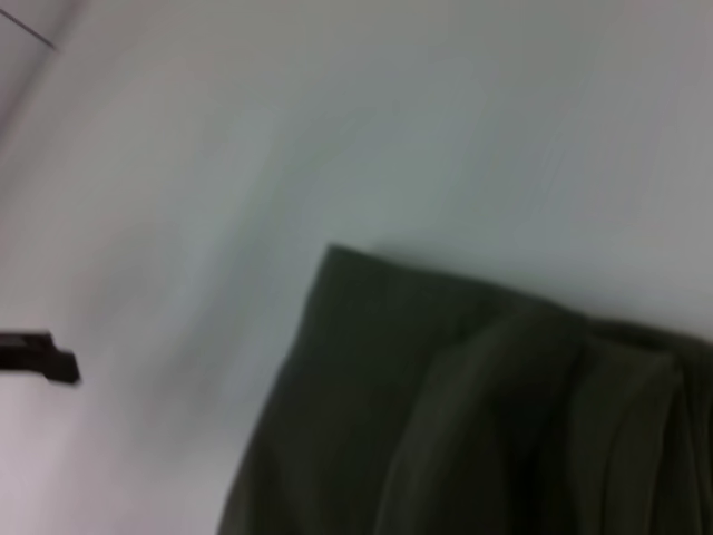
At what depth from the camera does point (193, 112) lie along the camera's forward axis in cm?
62.4

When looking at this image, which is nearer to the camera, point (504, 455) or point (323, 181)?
point (504, 455)

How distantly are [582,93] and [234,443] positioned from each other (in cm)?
31.2

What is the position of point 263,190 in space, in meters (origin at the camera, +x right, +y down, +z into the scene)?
(-0.078, -0.063, 0.531)

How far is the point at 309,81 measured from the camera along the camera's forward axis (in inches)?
21.58

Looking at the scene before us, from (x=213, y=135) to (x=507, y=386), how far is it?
400 millimetres

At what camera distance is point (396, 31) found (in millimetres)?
511

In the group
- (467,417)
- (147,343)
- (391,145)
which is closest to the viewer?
(467,417)

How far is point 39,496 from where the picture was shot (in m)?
0.545

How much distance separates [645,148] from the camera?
368 mm

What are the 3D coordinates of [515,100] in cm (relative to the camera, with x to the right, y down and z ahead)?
(9.6, -10.7, 42.7)

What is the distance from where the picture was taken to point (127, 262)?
1.953ft

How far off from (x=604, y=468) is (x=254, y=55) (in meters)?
0.467

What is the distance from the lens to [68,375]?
0.379 metres

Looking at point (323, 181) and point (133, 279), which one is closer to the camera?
point (323, 181)

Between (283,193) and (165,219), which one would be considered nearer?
(283,193)

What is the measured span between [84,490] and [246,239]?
0.748 ft

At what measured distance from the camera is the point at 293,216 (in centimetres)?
50.0

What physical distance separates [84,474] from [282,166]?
0.283 meters

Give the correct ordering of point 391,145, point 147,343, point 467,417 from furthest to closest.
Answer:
point 147,343, point 391,145, point 467,417

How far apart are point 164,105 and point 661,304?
1.631 feet

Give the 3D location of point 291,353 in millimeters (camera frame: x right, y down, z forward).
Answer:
(-47, 55, 442)

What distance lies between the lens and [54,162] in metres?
0.729
